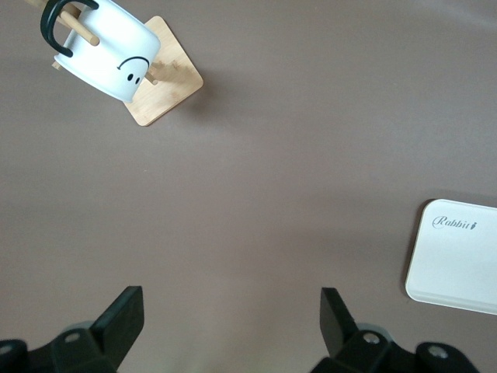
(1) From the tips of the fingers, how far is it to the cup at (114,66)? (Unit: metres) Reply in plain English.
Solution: The Euclidean distance from the gripper fingertips to the cup at (114,66) is 0.300 metres.
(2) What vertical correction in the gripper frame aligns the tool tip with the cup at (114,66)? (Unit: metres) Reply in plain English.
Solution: In the gripper's own frame, the vertical correction needed to align with the cup at (114,66) is 0.185 metres up.
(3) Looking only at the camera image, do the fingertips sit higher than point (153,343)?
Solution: Yes.
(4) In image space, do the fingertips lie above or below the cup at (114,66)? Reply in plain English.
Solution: The fingertips appear below the cup at (114,66) in the picture.
